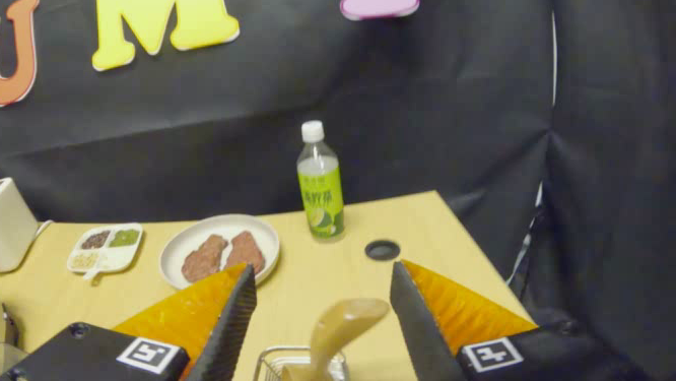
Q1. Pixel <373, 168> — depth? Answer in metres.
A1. 0.724

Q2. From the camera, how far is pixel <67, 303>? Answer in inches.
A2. 14.8

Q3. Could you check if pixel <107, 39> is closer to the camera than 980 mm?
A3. Yep.

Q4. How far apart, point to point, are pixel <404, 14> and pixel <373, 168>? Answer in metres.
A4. 0.384

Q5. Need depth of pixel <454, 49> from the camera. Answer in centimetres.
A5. 60.7

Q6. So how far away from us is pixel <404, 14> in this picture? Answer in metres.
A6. 0.563

